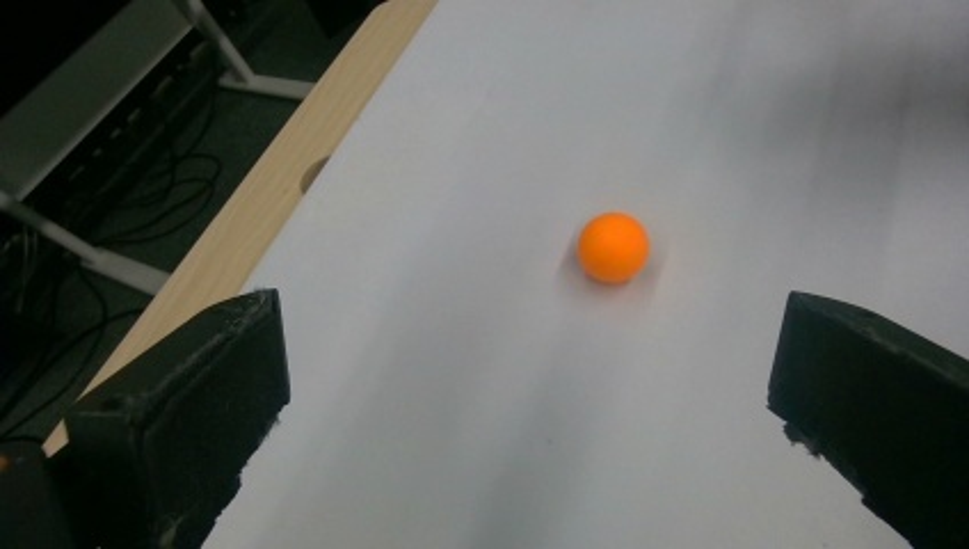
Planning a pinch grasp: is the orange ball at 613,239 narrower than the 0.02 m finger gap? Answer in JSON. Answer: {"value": false}
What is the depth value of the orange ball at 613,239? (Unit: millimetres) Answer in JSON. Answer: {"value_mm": 271}
